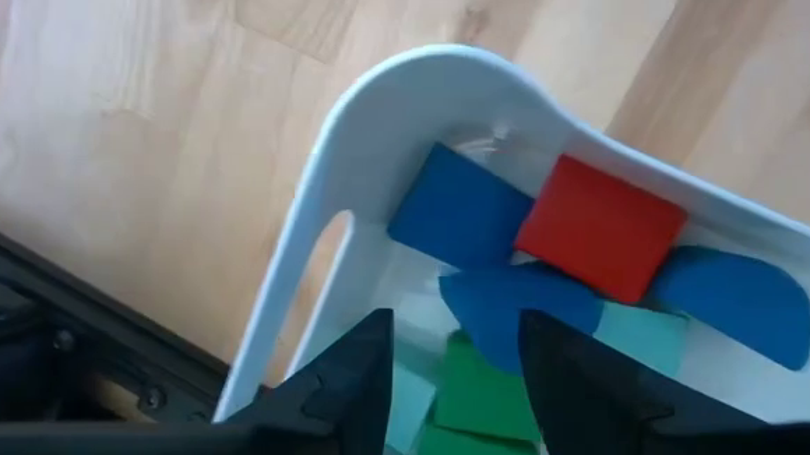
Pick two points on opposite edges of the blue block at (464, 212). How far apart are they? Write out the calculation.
Actual size ≈ 3.0 cm
Opposite edges: (439, 259), (487, 172)
Apparent size = √((487 − 439)² + (259 − 172)²) = 99 px
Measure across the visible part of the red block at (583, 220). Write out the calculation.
Actual size ≈ 3.7 cm
Opposite edges: (539, 198), (662, 260)
Apparent size = √((662 − 539)² + (260 − 198)²) = 138 px
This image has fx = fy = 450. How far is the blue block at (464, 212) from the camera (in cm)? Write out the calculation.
Depth = focal length × actual size / apparent size = 450 × 3.0 / 99 = 13.6 cm
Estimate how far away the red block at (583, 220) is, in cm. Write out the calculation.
Depth = focal length × actual size / apparent size = 450 × 3.7 / 138 = 12.1 cm
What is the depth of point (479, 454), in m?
0.152
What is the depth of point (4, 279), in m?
0.172
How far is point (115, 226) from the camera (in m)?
0.194
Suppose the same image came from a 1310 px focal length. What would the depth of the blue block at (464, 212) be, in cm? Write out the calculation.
Depth = focal length × actual size / apparent size = 1310 × 3.0 / 99 = 39.7 cm
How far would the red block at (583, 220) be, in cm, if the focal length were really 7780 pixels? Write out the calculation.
Depth = focal length × actual size / apparent size = 7780 × 3.7 / 138 = 208.6 cm
